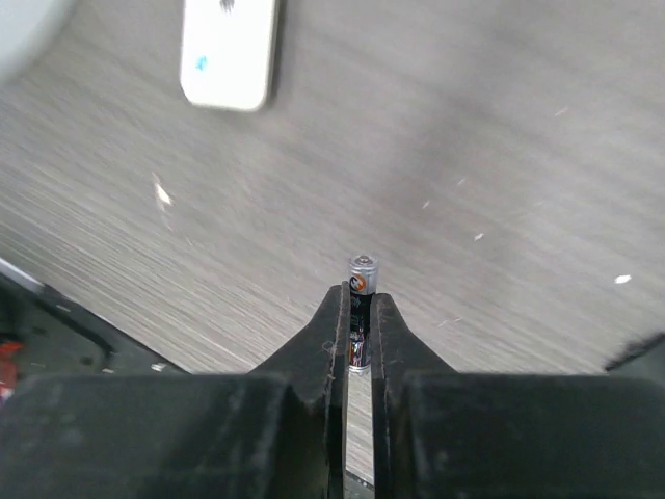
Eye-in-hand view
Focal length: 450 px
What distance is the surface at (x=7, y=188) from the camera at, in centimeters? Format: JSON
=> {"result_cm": 34.5}
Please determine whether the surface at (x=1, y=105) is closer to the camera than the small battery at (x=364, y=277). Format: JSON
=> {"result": false}
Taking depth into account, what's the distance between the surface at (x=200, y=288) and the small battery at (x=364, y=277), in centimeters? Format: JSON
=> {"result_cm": 20.5}
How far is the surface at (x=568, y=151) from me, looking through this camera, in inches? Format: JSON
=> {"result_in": 9.3}
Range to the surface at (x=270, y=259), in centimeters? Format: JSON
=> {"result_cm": 29.4}
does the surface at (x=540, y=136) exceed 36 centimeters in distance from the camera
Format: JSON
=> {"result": false}
